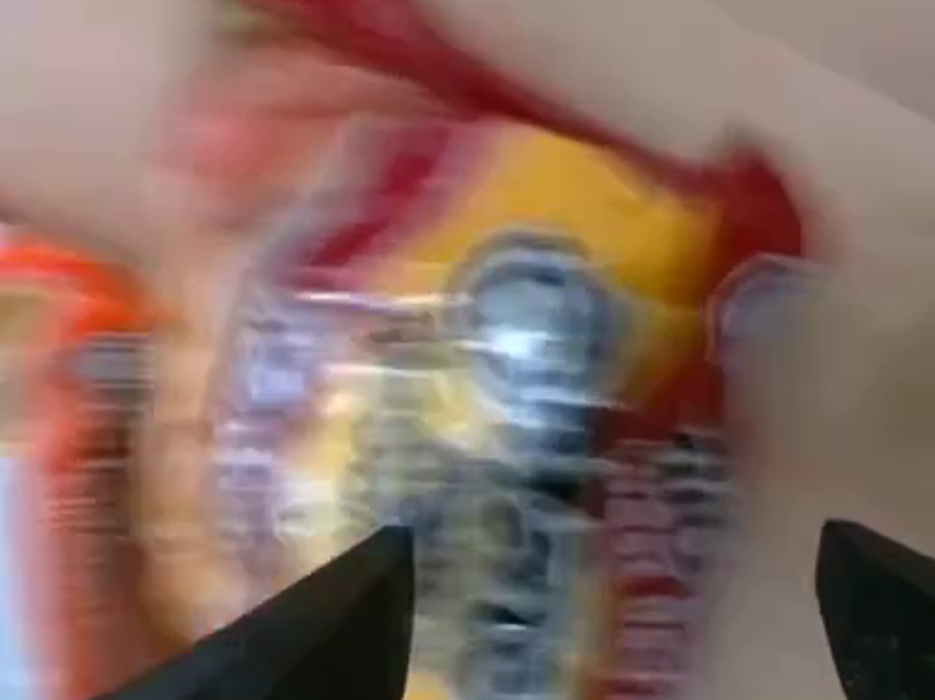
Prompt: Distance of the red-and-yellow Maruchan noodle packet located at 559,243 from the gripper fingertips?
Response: 4.4 cm

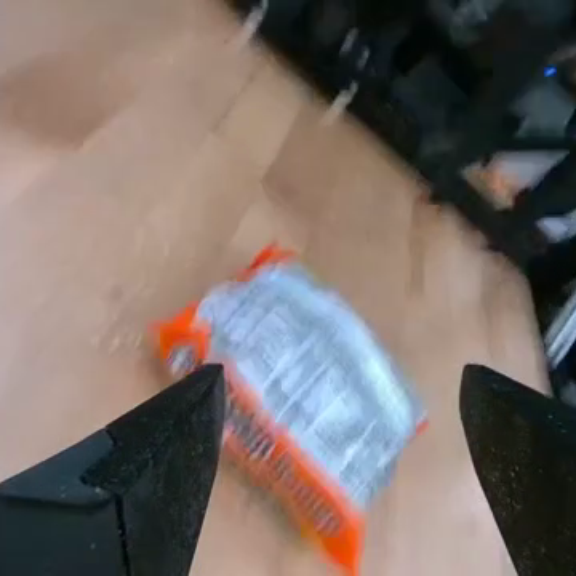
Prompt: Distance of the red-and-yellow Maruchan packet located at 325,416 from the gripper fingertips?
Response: 12.0 cm

